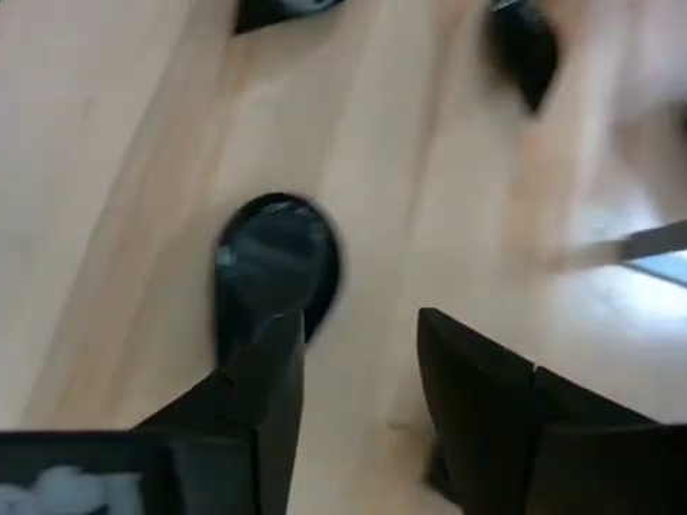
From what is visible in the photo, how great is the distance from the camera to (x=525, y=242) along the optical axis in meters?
0.236

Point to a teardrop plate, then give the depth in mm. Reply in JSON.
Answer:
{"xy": [276, 258], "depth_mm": 179}

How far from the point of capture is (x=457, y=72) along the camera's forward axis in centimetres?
24.5

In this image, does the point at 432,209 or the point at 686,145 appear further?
the point at 686,145

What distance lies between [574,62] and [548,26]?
3.6 centimetres

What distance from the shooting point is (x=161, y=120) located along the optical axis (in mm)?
183

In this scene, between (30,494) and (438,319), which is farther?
(438,319)

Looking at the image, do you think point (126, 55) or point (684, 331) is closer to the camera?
point (126, 55)

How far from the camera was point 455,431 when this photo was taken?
0.282 ft

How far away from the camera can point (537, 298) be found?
0.231 meters

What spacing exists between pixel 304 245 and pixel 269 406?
0.123m

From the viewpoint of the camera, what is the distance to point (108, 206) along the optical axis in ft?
0.552

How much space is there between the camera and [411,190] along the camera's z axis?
218 millimetres

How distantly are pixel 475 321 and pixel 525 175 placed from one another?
8.6 centimetres

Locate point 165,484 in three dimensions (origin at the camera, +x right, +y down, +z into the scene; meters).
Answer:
(-0.013, 0.016, 0.033)

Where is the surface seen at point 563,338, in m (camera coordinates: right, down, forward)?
(0.108, 0.040, 0.231)

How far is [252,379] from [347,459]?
0.415 ft

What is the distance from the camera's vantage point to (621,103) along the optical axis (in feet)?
0.944
